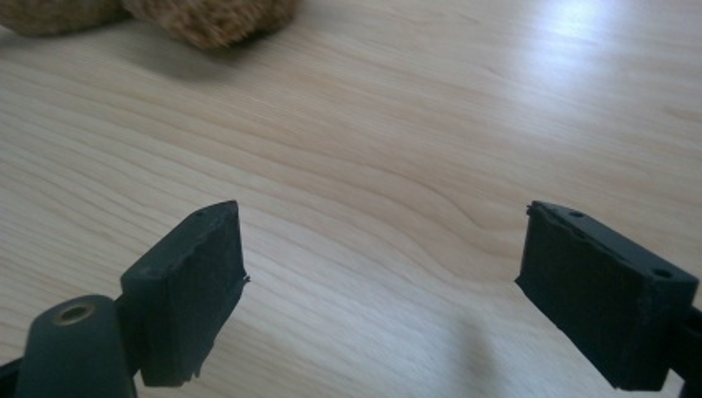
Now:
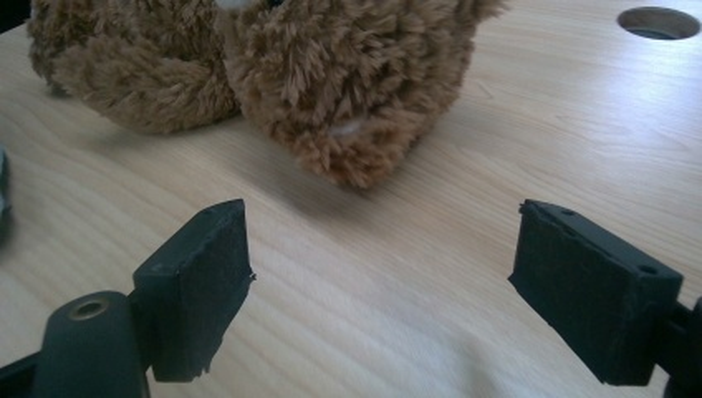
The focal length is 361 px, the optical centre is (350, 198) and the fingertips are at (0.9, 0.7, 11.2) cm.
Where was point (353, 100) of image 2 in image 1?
out of view
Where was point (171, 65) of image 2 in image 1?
out of view
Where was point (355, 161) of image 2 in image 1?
[208, 16]
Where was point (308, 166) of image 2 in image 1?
[173, 25]
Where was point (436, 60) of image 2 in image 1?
out of view
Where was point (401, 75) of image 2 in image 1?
out of view
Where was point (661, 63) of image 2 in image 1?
out of view
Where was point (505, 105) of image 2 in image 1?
[351, 2]
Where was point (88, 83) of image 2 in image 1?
out of view
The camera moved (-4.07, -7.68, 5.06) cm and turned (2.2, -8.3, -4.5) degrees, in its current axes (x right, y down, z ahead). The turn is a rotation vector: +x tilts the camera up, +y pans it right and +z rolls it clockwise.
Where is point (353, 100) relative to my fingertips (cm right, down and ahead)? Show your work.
Same point in image 1: out of view, so can't triangulate
Depth: about 14.4 cm
Right of the camera = (x - centre x) * depth / focal length = (353 - 350) * 14.4 / 361 = 0.1 cm
Down from the camera = (y - centre y) * depth / focal length = (100 - 198) * 14.4 / 361 = -3.9 cm
From the fingertips = (right, down, depth) - fingertips = (0.1, -3.9, 14.4) - (0.9, 0.7, 11.2) = (-0.8, -4.6, 3.2) cm
Between the fingers? no
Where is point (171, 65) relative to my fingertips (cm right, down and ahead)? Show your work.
Same point in image 1: out of view, so can't triangulate
Depth: about 21.3 cm
Right of the camera = (x - centre x) * depth / focal length = (171 - 350) * 21.3 / 361 = -10.6 cm
Down from the camera = (y - centre y) * depth / focal length = (65 - 198) * 21.3 / 361 = -7.8 cm
From the fingertips = (right, down, depth) - fingertips = (-10.6, -7.8, 21.3) - (0.9, 0.7, 11.2) = (-11.5, -8.5, 10.1) cm
Between the fingers? no
